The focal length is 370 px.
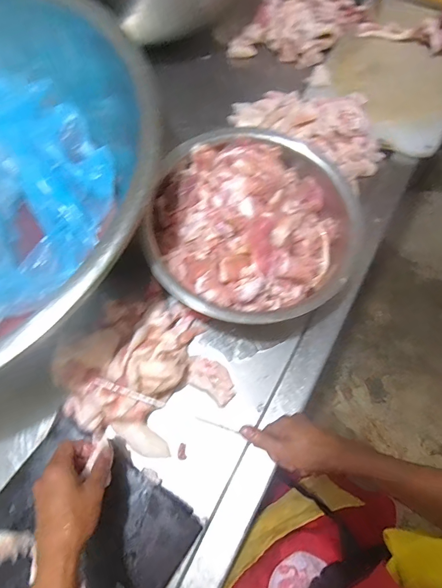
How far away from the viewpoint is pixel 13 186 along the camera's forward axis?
2.142 feet

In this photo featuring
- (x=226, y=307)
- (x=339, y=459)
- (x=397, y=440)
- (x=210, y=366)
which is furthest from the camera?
(x=397, y=440)

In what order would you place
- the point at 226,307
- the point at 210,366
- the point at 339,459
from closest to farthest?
the point at 339,459 → the point at 226,307 → the point at 210,366

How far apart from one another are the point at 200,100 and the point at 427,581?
38.37 inches

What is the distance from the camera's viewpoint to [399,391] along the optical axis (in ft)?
4.81

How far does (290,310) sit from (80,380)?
33.2 centimetres

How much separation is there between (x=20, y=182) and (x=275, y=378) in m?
0.55

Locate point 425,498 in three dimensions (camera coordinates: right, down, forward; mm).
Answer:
(219, 219, 397)

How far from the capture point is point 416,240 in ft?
5.50

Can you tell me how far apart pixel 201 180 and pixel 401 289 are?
4.376ft

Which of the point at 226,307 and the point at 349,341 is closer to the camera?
the point at 226,307

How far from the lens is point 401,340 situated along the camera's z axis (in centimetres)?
155.0

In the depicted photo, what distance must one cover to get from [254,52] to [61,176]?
1.752 feet

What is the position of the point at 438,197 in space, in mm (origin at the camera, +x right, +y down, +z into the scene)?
(1030, -457, 1752)

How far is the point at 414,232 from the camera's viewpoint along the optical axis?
5.545ft

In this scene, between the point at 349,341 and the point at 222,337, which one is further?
the point at 349,341

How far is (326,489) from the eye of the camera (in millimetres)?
565

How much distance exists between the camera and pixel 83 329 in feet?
1.93

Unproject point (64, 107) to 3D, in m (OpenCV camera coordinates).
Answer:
(-0.305, -0.363, 0.721)

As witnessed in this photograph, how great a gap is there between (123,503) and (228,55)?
0.93 meters

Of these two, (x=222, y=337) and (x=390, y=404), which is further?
(x=390, y=404)

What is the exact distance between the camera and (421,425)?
55.91 inches

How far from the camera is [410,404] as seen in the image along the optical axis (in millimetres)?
1453
